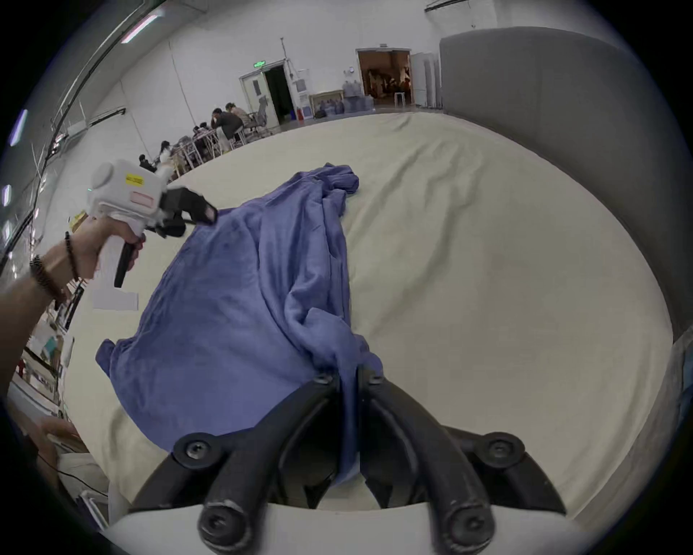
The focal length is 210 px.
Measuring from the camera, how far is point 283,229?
236 millimetres

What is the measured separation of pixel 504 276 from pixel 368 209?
0.630 ft

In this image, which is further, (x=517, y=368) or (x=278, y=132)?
(x=278, y=132)

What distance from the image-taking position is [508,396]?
0.105 metres

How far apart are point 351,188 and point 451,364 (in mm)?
277

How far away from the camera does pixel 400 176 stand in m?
0.329

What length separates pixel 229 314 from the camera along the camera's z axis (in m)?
0.143

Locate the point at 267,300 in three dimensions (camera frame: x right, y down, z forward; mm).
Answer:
(-56, 16, 139)

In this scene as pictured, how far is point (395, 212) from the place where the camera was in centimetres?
26.0

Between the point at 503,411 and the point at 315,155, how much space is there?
23.81 inches

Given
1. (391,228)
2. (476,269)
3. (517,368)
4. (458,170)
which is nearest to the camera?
(517,368)

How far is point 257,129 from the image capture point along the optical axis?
3.935 meters

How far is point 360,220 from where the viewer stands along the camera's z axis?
260 millimetres

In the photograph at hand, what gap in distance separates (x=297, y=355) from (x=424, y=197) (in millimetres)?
273

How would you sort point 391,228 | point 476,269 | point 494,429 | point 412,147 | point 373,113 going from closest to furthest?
1. point 494,429
2. point 476,269
3. point 391,228
4. point 412,147
5. point 373,113

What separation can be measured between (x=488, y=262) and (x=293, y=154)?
591 millimetres

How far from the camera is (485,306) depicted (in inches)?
6.16

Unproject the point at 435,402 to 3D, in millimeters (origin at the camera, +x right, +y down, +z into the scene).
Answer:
(63, 88, 119)

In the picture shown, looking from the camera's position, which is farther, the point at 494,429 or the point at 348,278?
the point at 348,278

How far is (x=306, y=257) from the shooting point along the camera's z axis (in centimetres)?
20.5

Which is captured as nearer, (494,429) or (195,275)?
(494,429)

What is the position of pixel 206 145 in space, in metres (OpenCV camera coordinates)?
(-3.495, -3.285, 3.627)
